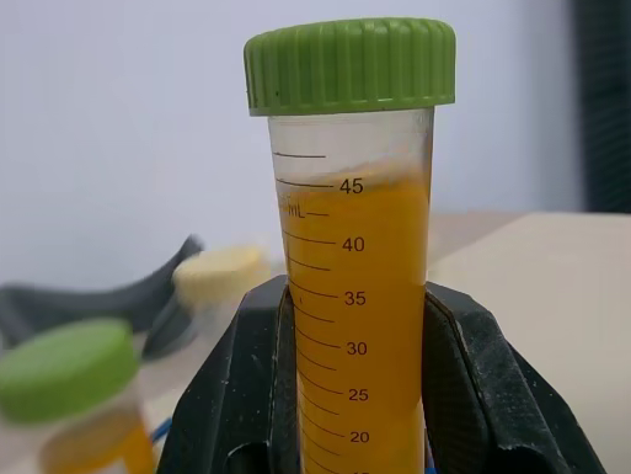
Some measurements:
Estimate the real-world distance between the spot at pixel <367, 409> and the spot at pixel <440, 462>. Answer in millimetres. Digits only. 15
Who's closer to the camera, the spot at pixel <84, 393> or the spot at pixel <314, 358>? spot at pixel <314, 358>
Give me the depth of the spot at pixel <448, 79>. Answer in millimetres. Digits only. 72
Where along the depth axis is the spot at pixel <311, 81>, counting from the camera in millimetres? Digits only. 67
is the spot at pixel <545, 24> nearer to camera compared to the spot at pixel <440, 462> Nope.
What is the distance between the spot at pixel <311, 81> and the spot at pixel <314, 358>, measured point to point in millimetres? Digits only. 47
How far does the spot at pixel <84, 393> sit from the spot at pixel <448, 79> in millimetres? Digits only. 111
